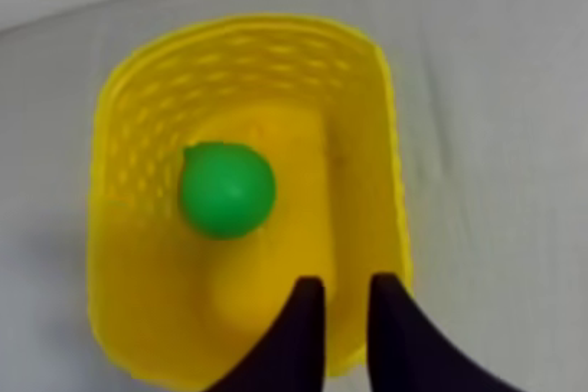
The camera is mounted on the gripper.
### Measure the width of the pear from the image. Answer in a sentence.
The breadth of the pear is about 2.6 inches.

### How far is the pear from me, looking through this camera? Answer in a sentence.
The distance from the camera to the pear is 14.5 inches.

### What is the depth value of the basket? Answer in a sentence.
The camera sees the basket at a depth of 13.4 inches.

